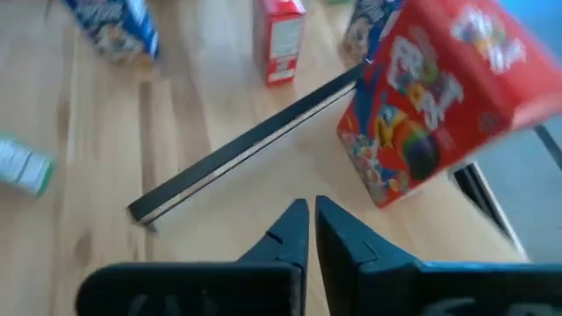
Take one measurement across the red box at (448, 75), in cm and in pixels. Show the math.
True span ≈ 12.8 cm
Edges: (338, 135), (527, 33)
Span in the image = √((527 - 338)² + (135 - 33)²) = 215 px
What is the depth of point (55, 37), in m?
0.43
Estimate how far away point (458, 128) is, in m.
0.14
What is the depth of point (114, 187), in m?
0.35
